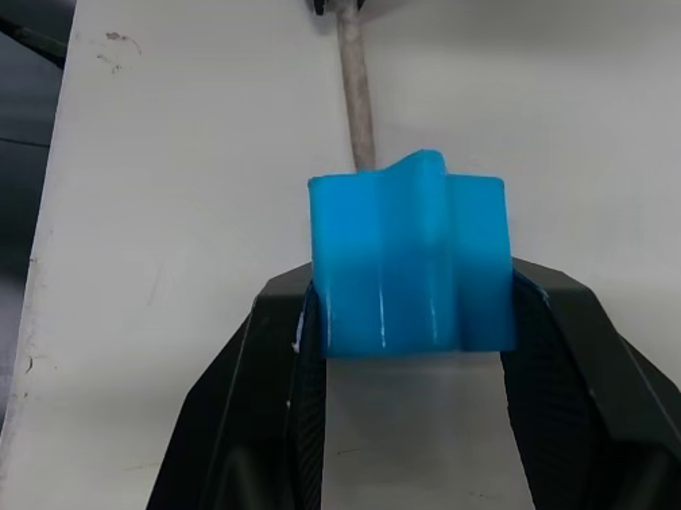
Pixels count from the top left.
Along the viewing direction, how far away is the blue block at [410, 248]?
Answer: 8cm.
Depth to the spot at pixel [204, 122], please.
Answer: 11cm.
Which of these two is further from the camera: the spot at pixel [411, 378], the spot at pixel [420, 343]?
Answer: The spot at pixel [411, 378].
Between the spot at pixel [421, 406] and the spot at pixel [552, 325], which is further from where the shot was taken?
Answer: The spot at pixel [421, 406].
